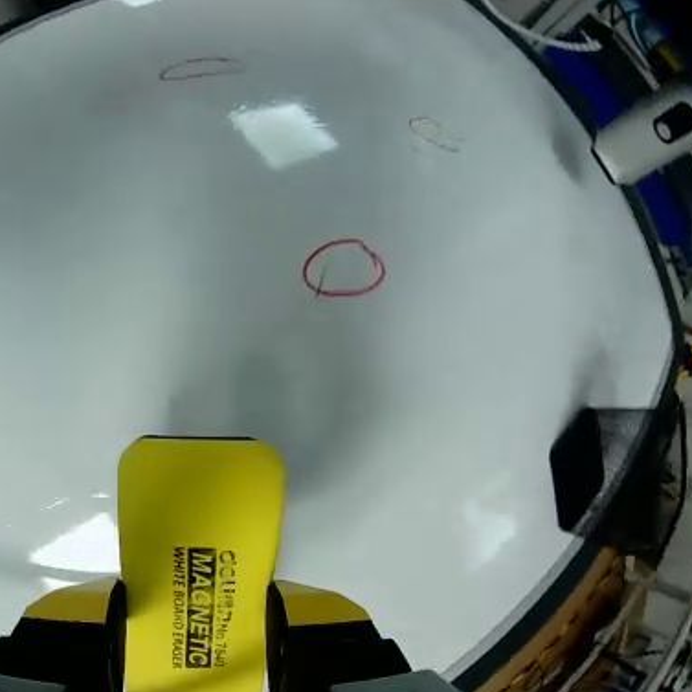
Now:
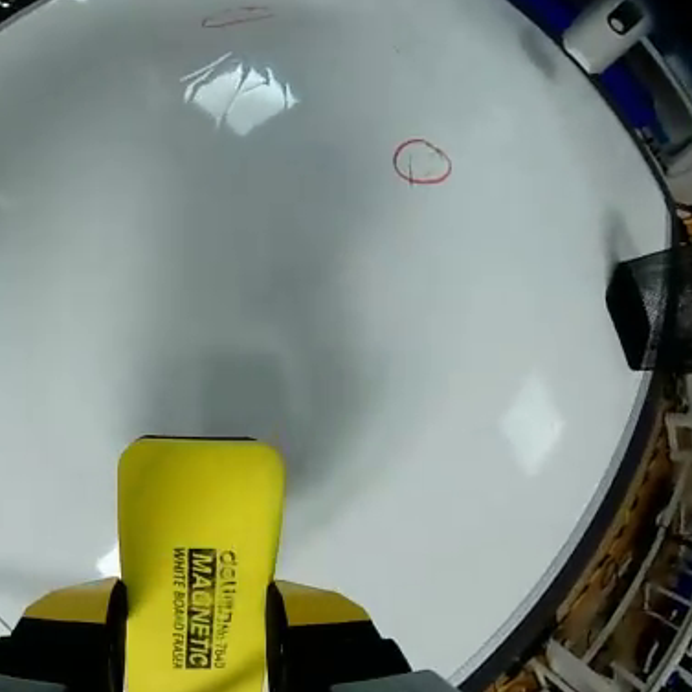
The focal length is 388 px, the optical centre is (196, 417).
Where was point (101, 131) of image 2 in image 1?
[15, 194]
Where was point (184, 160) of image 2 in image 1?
[72, 242]
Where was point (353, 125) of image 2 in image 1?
[271, 218]
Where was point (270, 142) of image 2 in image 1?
[164, 231]
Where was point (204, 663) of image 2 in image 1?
moved
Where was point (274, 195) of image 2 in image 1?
[144, 295]
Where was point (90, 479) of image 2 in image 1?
out of view
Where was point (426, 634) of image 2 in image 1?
out of view
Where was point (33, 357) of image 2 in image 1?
out of view
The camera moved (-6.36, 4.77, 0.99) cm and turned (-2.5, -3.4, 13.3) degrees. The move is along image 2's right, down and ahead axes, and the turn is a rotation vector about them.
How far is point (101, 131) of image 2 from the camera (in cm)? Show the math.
In image 1: (15, 194)
Lens distortion: too large to triangulate
Estimated depth ≈ 15.9 cm
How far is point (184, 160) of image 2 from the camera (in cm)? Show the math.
In image 1: (72, 242)
Lens distortion: too large to triangulate
Estimated depth ≈ 15.9 cm
